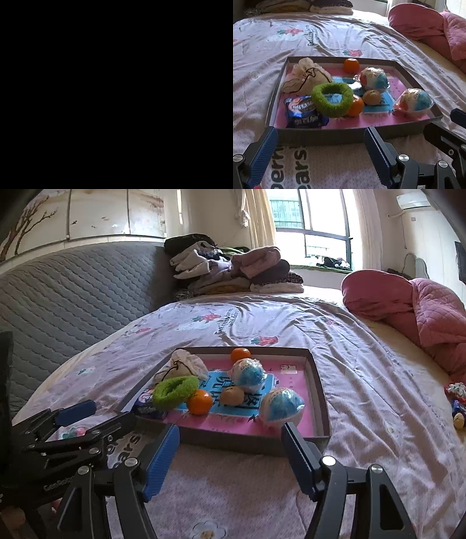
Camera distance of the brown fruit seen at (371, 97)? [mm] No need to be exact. 257 millimeters
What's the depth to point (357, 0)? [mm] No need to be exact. 2445 millimeters
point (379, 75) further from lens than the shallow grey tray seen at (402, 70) nope
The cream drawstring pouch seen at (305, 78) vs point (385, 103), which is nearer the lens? the cream drawstring pouch seen at (305, 78)
